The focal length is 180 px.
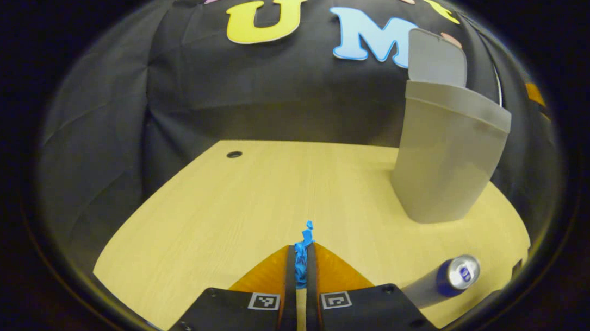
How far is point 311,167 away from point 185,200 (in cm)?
37.0

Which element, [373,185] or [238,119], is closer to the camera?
[373,185]

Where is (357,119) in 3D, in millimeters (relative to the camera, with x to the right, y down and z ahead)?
(256, -216, 659)

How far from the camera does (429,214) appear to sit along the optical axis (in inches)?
10.66

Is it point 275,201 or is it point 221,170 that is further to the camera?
point 221,170

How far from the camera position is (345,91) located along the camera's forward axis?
2.003ft

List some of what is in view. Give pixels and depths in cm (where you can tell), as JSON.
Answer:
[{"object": "blue pop can", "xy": [453, 277]}, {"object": "grey bin", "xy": [442, 160], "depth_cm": 22.0}, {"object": "wooden table", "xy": [211, 215], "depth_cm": 32.8}, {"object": "crumpled blue paper", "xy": [303, 250], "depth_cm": 11.8}, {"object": "black cloth wall", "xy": [255, 90], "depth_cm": 63.1}]

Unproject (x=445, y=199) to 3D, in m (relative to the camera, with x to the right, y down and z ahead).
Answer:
(0.296, 0.074, 0.242)

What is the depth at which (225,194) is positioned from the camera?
1.301 feet

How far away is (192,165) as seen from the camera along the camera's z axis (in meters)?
0.53

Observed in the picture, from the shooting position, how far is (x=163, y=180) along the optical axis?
830 millimetres

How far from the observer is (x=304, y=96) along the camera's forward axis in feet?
2.09

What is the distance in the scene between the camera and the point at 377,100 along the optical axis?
2.000 ft

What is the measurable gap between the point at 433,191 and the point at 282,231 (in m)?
0.30

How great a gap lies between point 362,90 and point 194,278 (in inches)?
31.85

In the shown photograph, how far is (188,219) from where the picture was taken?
1.015ft

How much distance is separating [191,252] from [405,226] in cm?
42.2

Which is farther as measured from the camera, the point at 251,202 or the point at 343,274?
the point at 251,202
